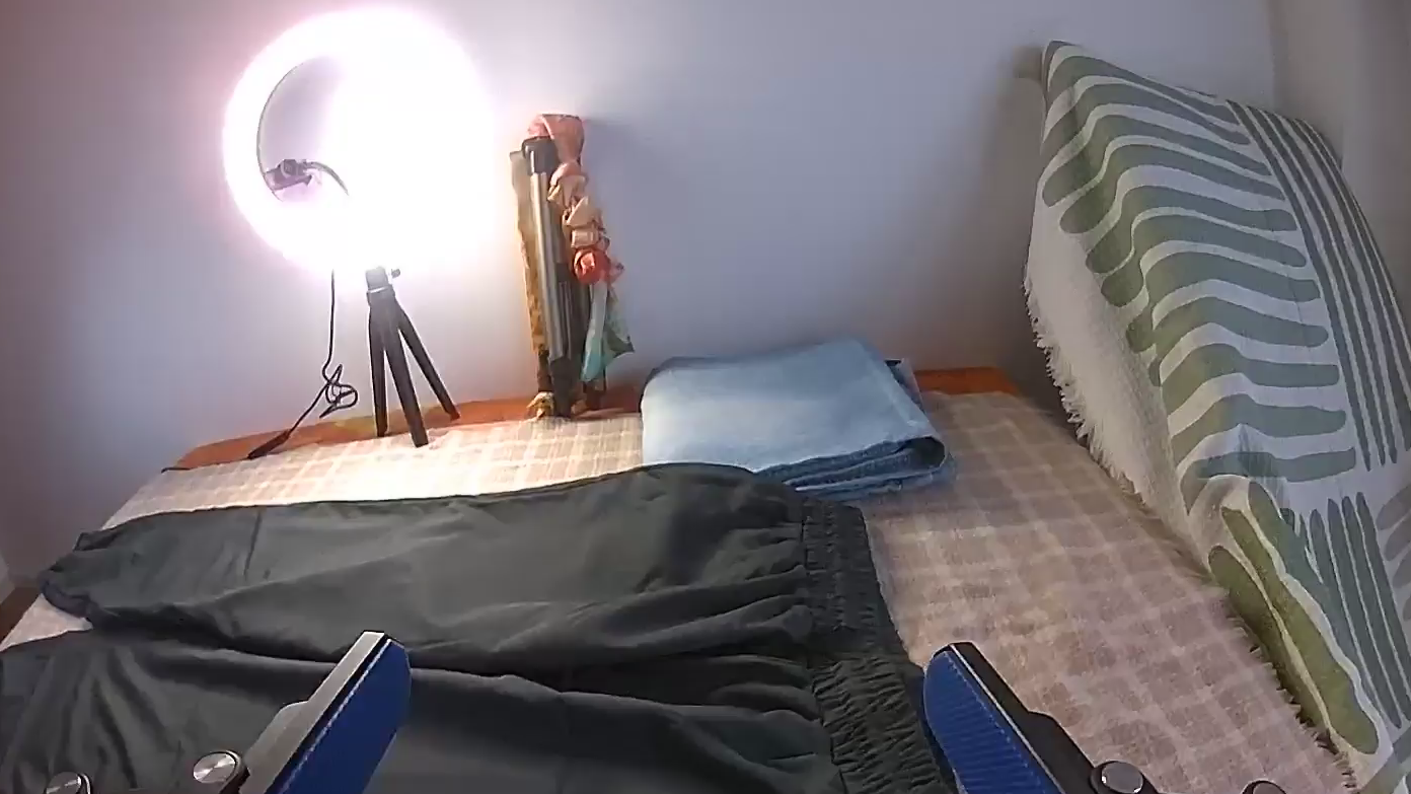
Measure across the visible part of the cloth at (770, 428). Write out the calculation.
Actual size ≈ 24.8 cm
Endpoints: (643, 444), (923, 410)
Apparent size = √((923 − 643)² + (444 − 410)²) = 282 px
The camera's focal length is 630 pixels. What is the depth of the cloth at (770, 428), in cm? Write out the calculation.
Distance = focal length × actual size ÷ apparent size = 630 × 24.8 ÷ 282 = 55.4 cm
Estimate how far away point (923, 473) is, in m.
0.47
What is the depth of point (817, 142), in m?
0.60
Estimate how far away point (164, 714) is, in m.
0.32
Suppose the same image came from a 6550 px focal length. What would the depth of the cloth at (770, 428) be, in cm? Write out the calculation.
Distance = focal length × actual size ÷ apparent size = 6550 × 24.8 ÷ 282 = 576.0 cm
